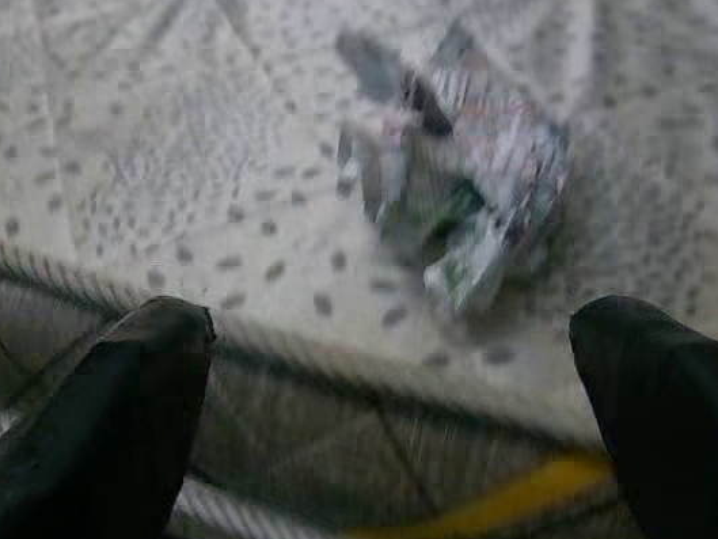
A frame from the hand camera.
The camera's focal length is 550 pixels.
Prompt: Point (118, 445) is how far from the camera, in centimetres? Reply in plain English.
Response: Roughly 6.4 cm.

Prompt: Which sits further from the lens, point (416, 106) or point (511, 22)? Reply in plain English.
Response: Looks like point (511, 22).

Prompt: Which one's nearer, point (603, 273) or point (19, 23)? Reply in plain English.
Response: The closer one is point (603, 273).

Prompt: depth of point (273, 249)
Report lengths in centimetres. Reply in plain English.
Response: About 18.4 cm from the camera.

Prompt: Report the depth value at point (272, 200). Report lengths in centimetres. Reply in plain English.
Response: Point (272, 200) sits about 20.1 cm away.

